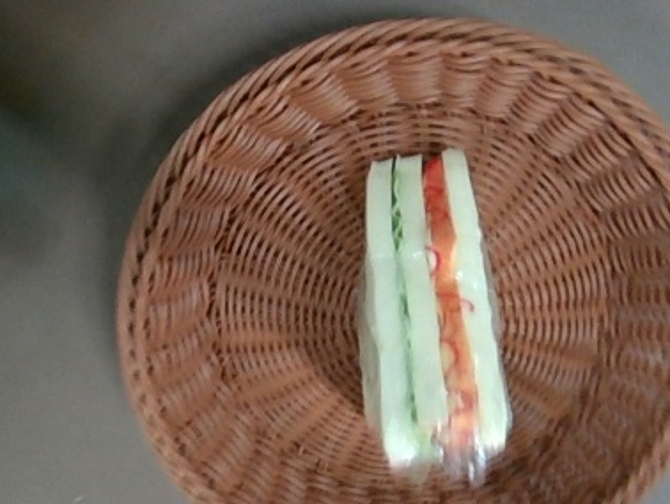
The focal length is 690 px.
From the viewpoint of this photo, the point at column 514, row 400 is 37.6 centimetres away.
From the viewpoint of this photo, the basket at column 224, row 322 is 37.4 centimetres away.
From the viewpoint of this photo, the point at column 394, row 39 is 30.5 centimetres away.
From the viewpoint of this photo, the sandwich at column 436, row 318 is 28.9 centimetres away.
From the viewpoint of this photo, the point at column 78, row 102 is 35.7 centimetres away.
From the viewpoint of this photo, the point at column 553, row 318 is 36.8 centimetres away.
